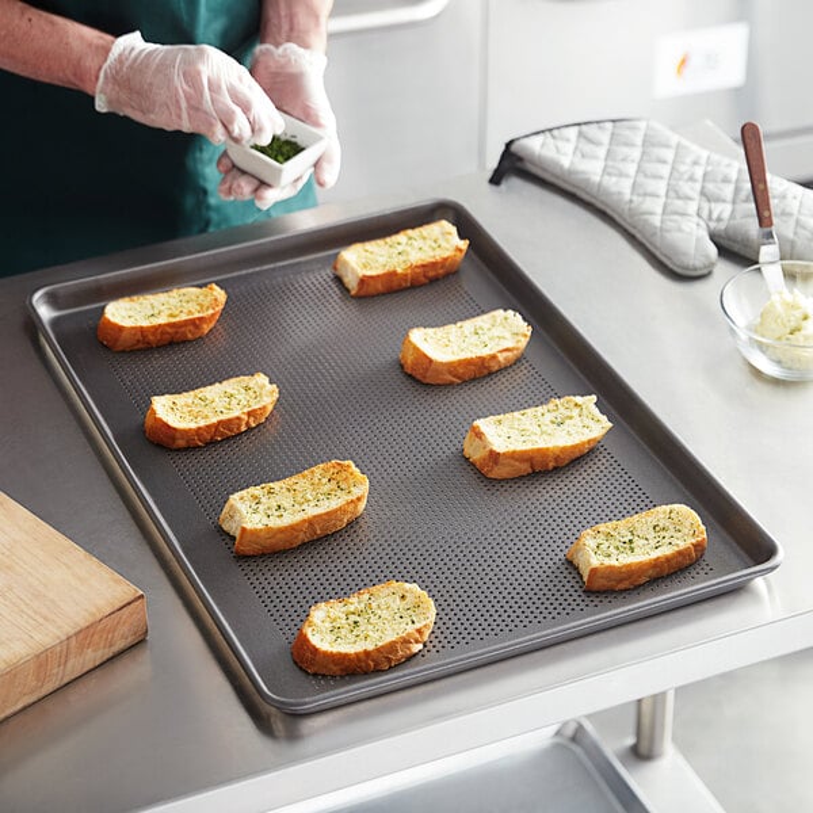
Any idea how far the toasted bread slice seen at (294, 508) is from the white latex glove seen at (186, 91) in m? A rough figure will do. about 0.5 m
Length of the straight line joining the butter knife seen at (762, 206) and the gray baking tray seen at (388, 445) in m? A rough figure will do. about 0.5 m
How far from the spot at (75, 419) is the spot at (458, 366) in m? A rough figure will do. about 0.4 m
Estimate depth: the spot at (233, 377). I need it in m. A rough figure will do. about 2.2 m
Camera-to-butter knife range in m? A rough figure will do. about 2.3 m
i need the depth for the toasted bread slice seen at (294, 508)
I need it in m. A rough figure will do. about 2.0 m
how far away is the gray baking tray seen at (388, 445) from the camera in this shot
I need it in m. A rough figure will do. about 2.1 m
What distance separates the spot at (75, 419) from the camera in m? A rough figure will do. about 2.1 m
